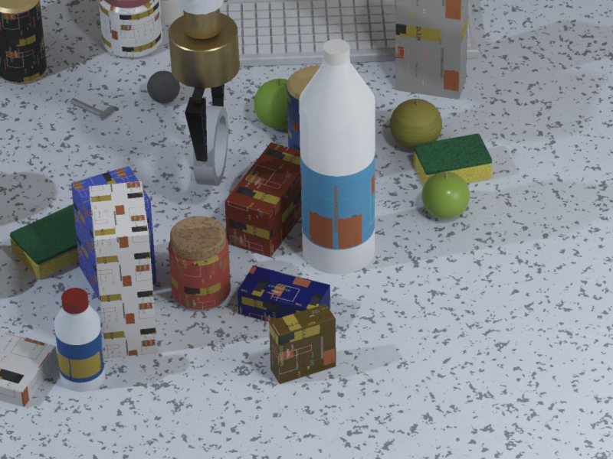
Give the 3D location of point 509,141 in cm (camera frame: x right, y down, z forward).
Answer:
(26.0, -11.3, 330.1)

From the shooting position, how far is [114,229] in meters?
2.90

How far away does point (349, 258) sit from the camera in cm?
310.1

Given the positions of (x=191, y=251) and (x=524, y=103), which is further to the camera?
(x=524, y=103)

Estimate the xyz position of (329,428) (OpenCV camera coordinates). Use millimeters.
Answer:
(26, 226, 2920)

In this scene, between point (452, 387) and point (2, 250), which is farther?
point (2, 250)

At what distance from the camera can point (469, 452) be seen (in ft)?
9.48

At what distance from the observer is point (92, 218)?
294.6 cm

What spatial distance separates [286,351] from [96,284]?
27.4cm

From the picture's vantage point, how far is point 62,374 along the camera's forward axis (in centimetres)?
296.7

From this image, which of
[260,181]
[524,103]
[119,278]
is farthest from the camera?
[524,103]

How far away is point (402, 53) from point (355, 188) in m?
0.36

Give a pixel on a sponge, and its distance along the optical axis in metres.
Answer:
[47, 243], 3.120 metres

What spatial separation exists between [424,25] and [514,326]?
0.47m

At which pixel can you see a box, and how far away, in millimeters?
(303, 343), 2948 millimeters

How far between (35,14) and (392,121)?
0.49 metres

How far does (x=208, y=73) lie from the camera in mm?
3049

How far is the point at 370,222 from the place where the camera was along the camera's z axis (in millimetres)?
3091

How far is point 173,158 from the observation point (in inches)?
129.34
